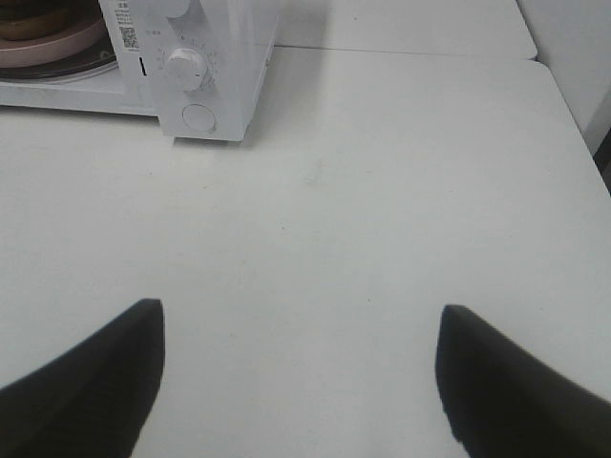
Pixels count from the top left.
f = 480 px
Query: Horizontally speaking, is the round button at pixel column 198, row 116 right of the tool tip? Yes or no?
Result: no
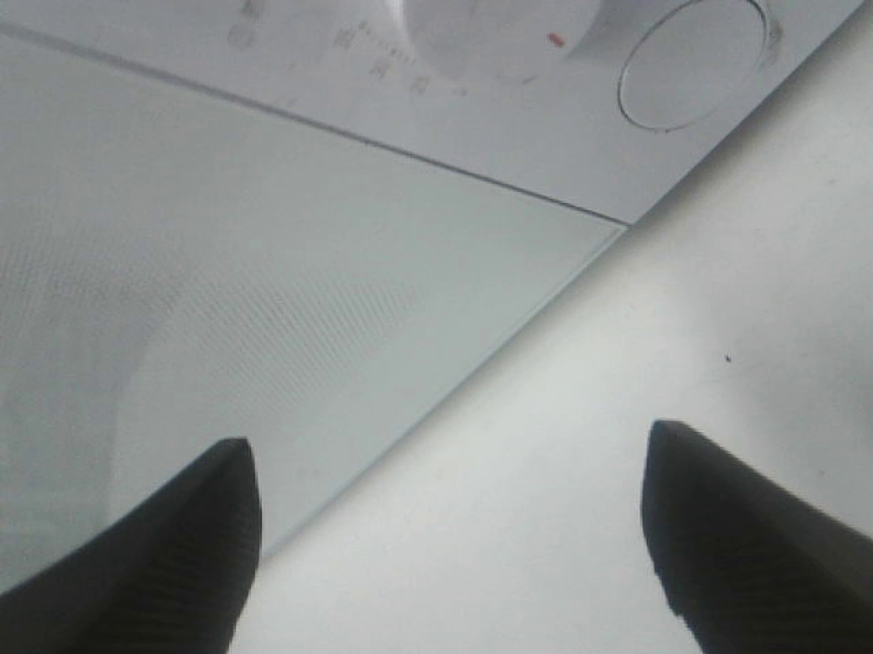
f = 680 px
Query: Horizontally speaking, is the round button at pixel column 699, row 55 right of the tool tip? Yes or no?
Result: yes
